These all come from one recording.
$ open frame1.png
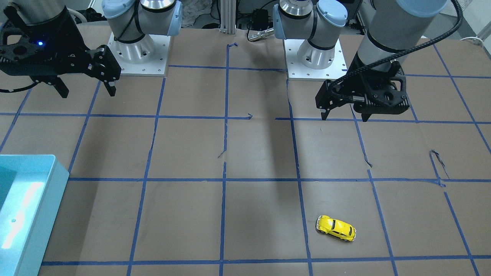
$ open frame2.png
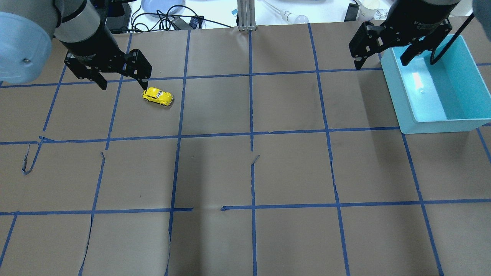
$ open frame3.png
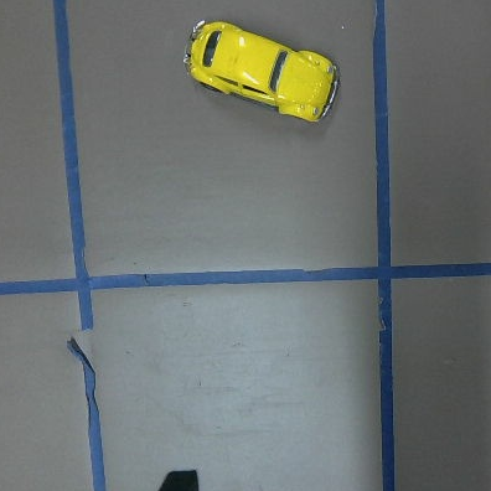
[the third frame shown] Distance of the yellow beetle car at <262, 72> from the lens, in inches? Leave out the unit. 16.3
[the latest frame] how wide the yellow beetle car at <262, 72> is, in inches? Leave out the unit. 1.8
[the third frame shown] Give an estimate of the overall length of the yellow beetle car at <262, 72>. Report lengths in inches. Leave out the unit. 4.5
